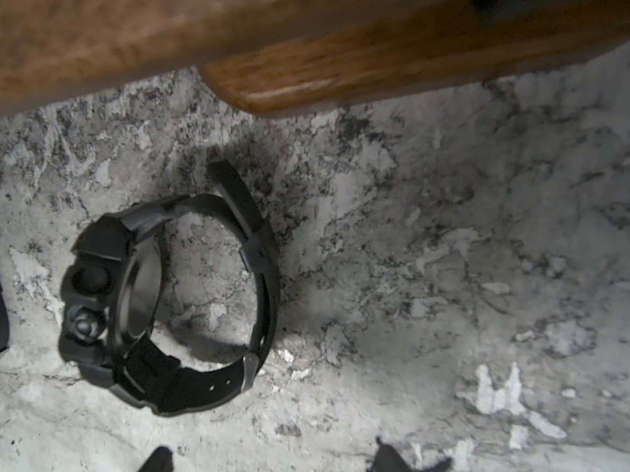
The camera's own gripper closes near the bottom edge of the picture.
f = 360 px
the black round-dialled wristwatch near 113,279 above/below tool axis (wrist cam) ... up: 36 millimetres
the black round-dialled wristwatch near 113,279 along-axis distance ahead of gripper ... 32 millimetres
left or right from the jaws to the black round-dialled wristwatch near 113,279 ... left
